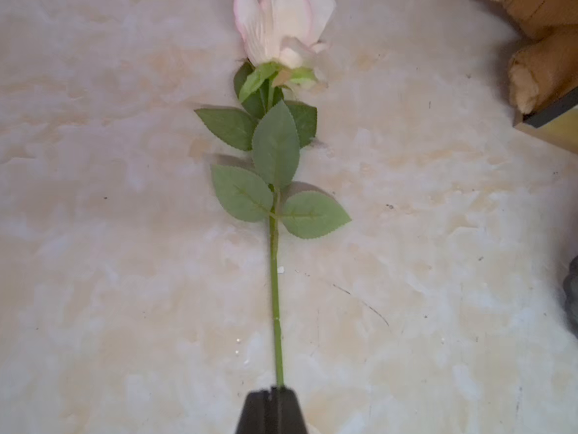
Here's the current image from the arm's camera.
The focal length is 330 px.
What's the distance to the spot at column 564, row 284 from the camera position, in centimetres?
26.3 cm
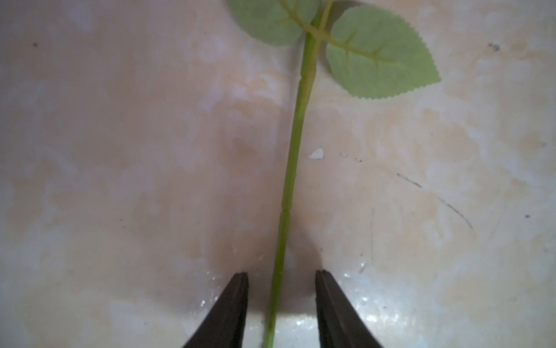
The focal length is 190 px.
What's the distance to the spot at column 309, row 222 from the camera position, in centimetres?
9.7 cm
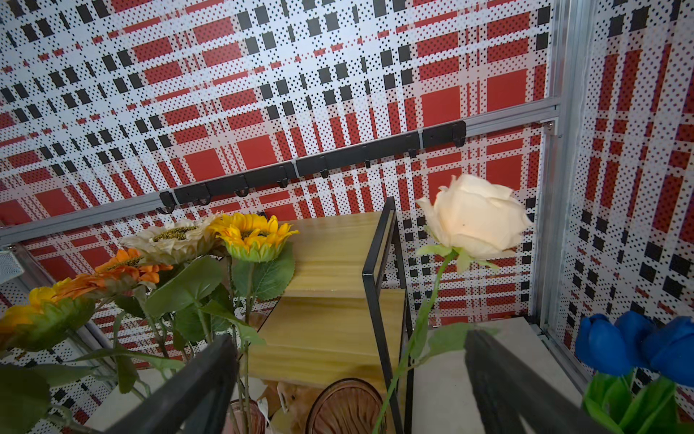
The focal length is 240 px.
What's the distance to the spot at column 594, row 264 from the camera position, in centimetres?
44.5 cm
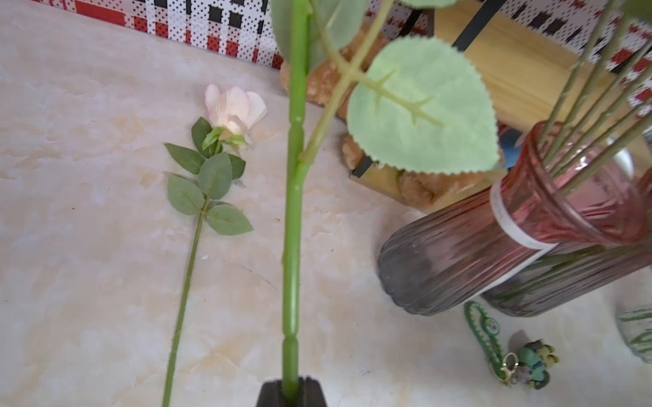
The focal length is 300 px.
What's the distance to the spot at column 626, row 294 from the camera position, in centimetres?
56.9 cm
